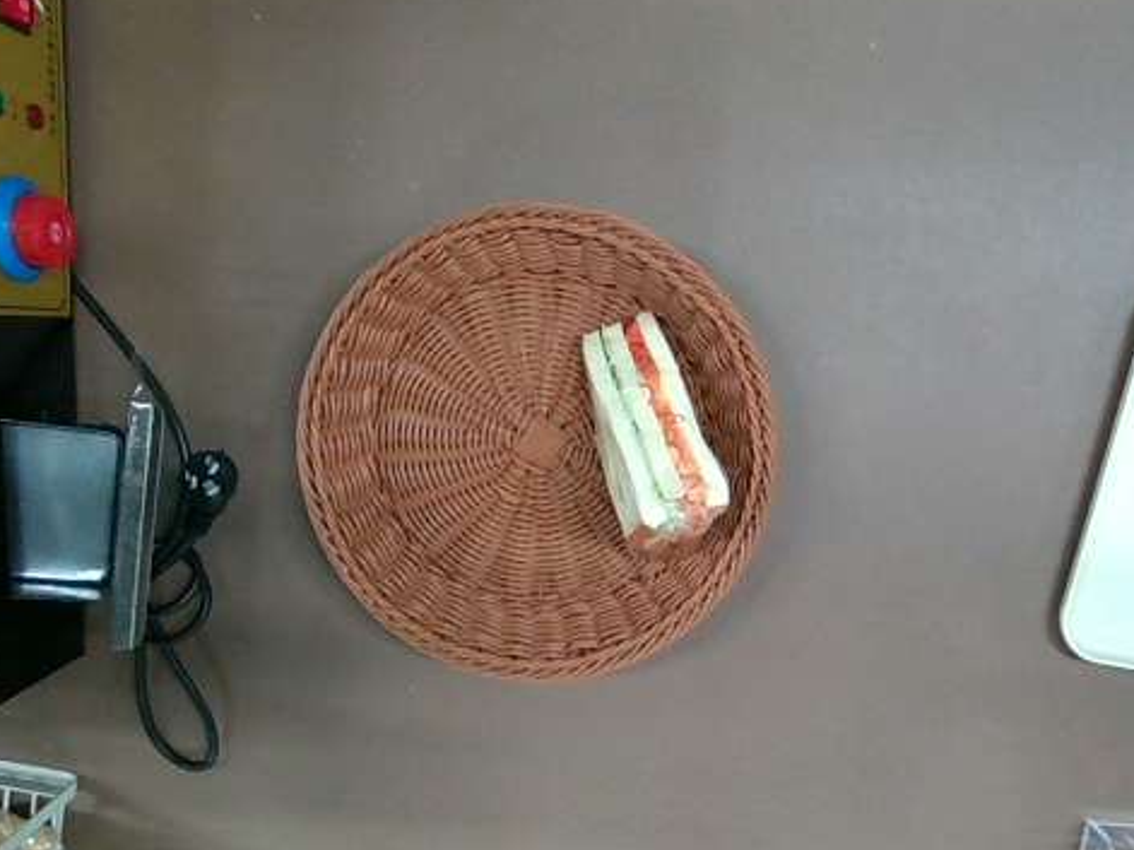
**which one's actually smaller, the reddish-brown wicker basket at (x=458, y=506) or the sandwich?**
The sandwich.

**Which direction, right or left, would a robot push the reddish-brown wicker basket at (x=458, y=506) to get it to the sandwich?**
Right.

